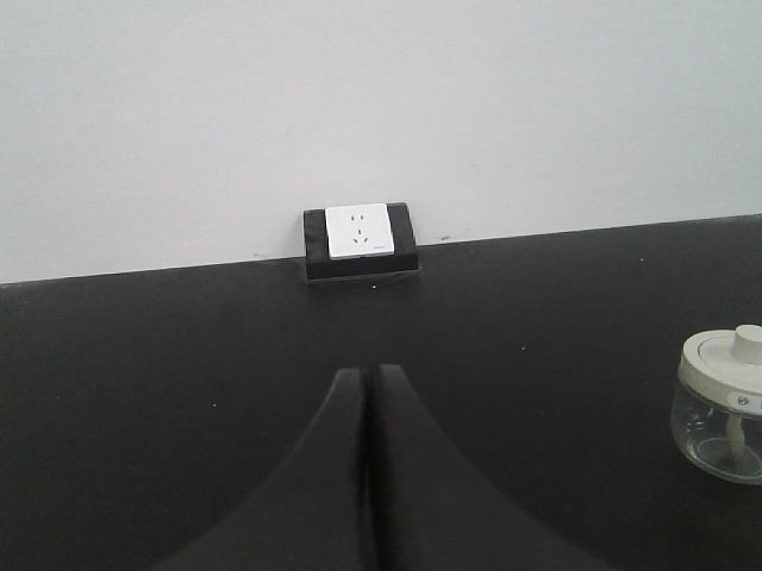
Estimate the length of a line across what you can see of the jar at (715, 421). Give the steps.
Real size ~ 9.7 cm
Edges: (715, 330), (715, 476)
Size in pixels = 476 - 330 = 146 px
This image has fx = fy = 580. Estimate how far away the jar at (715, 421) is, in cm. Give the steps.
Distance = focal length * real size / size in pixels = 580 * 9.7 / 146 = 38.5 cm
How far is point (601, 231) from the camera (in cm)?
85.3
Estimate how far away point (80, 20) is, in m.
0.691
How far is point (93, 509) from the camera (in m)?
0.403
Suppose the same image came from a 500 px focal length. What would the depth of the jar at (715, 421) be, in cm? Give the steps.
Distance = focal length * real size / size in pixels = 500 * 9.7 / 146 = 33.2 cm
